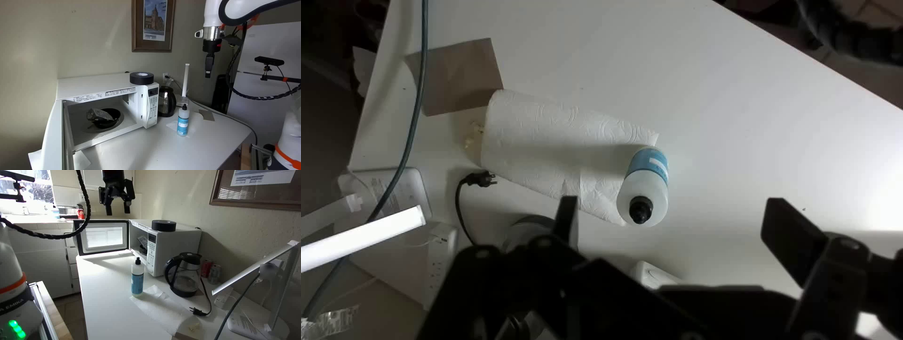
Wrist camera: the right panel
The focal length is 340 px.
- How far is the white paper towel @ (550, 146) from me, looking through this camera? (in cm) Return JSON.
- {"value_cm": 58.3}
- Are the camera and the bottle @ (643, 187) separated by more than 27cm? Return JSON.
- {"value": true}
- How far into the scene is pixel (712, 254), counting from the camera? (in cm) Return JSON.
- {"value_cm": 60.2}
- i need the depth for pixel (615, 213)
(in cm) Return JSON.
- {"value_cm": 61.2}
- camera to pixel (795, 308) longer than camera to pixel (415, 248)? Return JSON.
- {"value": false}
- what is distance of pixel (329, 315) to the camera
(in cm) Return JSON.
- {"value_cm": 61.2}
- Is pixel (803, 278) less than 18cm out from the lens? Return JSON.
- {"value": true}
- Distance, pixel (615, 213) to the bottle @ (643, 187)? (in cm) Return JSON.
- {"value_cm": 21.4}
